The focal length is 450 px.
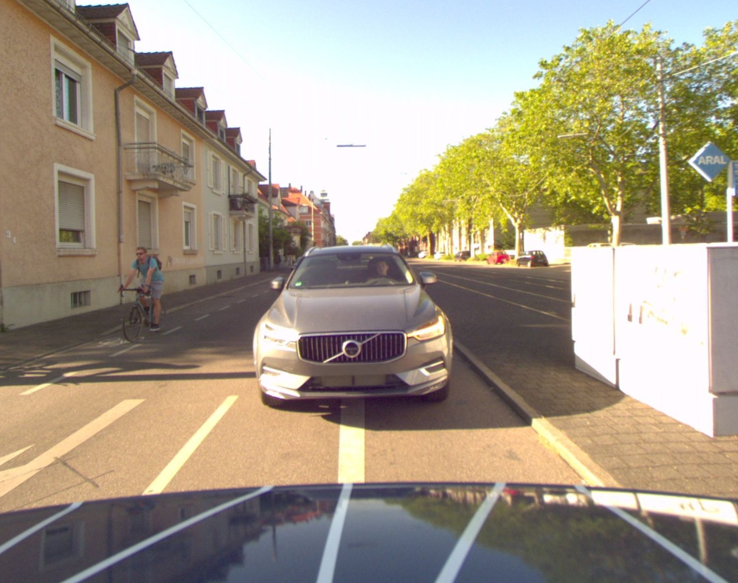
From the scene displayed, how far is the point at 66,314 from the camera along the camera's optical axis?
11.0 metres

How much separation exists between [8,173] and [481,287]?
15.3m

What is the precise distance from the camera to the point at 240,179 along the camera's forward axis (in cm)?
2828

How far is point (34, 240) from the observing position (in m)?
9.92

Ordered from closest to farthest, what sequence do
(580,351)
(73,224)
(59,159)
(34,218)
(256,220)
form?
1. (580,351)
2. (34,218)
3. (59,159)
4. (73,224)
5. (256,220)

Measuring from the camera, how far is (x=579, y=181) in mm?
29776

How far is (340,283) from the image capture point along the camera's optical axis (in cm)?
728

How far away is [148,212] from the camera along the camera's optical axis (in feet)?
52.3

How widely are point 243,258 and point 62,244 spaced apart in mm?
17781

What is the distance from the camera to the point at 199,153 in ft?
67.9

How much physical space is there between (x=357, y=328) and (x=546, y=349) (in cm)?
401

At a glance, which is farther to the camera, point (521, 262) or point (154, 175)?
point (521, 262)

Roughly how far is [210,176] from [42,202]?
1287 cm

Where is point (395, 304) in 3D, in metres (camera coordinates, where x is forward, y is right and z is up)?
(4.89, 0.27, -0.13)

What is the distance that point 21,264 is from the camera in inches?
374

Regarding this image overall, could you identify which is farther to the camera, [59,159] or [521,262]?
[521,262]

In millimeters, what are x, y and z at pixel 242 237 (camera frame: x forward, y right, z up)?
(28956, -8356, 3560)

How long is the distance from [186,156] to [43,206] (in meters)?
10.4

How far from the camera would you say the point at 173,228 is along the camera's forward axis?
1775cm

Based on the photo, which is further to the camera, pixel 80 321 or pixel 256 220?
pixel 256 220

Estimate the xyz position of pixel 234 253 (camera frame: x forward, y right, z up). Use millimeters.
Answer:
(27007, -8311, 2316)

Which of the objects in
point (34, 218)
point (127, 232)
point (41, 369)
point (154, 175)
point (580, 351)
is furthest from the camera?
point (154, 175)

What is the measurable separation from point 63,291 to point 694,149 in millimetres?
32611
